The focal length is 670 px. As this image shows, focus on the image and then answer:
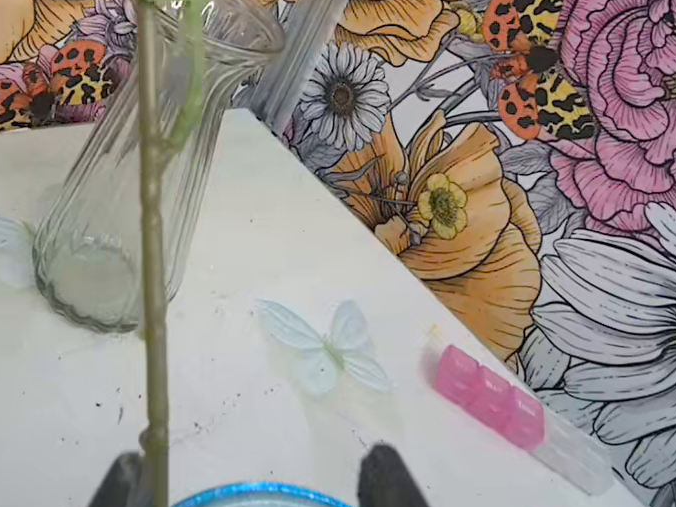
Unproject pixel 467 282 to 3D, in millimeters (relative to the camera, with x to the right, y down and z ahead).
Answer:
(132, 22, 756)

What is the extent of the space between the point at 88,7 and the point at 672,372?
59.5 centimetres

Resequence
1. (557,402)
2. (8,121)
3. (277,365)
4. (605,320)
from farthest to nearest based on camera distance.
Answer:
(557,402)
(605,320)
(8,121)
(277,365)

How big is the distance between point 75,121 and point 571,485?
516 mm

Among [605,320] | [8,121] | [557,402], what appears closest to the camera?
[8,121]

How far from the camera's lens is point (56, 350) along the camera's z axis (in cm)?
42.6

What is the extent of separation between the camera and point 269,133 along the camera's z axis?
0.761 meters

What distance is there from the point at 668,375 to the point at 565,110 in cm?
23.5

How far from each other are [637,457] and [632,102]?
1.000 feet

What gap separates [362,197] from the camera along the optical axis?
80.8 cm

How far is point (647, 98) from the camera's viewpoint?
2.017 ft

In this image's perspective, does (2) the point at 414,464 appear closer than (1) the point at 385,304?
Yes

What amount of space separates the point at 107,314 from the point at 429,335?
0.984 ft

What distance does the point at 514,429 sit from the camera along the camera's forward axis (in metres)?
0.589

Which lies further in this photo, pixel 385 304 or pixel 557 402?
pixel 557 402

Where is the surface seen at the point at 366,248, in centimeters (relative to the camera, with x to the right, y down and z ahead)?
(2.4, -0.9, 68.8)

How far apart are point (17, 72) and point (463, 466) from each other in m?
0.458

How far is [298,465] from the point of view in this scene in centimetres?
46.5

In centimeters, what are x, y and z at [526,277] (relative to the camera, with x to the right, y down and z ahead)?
(18.3, 1.5, 71.9)

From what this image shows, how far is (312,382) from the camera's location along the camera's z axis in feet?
1.724

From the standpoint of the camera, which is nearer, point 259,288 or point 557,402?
point 259,288

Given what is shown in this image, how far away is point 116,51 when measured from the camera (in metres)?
0.597

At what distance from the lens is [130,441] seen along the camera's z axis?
412 millimetres
